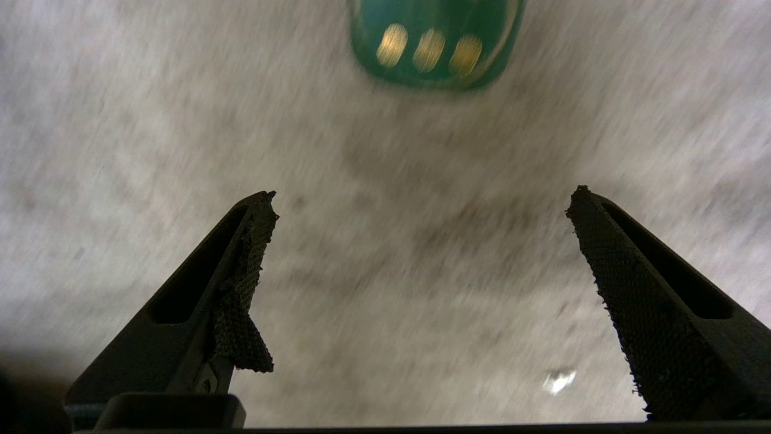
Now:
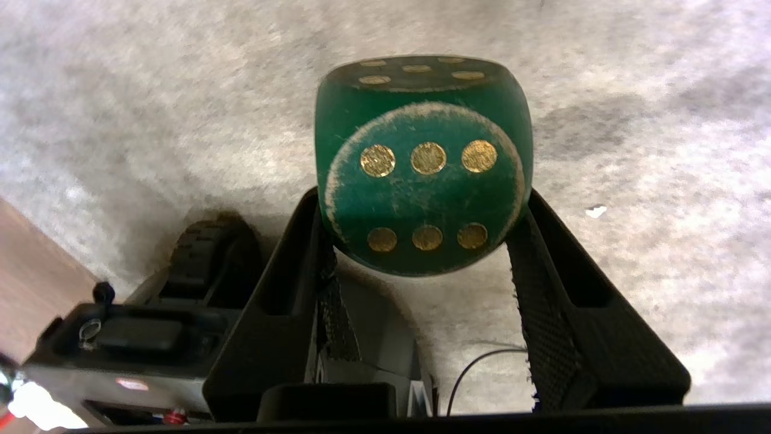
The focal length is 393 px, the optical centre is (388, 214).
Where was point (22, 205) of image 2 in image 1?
out of view
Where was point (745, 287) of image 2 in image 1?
out of view
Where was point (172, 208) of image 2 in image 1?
out of view
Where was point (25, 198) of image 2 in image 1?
out of view
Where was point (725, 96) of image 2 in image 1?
out of view
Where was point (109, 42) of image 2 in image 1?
out of view
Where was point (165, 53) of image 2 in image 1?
out of view
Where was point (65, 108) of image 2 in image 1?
out of view
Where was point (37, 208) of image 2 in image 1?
out of view
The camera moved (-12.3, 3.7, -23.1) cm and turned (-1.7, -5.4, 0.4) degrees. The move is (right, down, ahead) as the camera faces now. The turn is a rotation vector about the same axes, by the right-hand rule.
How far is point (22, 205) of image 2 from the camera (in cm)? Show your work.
In image 1: out of view, so can't triangulate
Depth ≈ 59.4 cm
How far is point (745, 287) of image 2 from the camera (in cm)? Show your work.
In image 1: out of view, so can't triangulate
Depth ≈ 44.7 cm
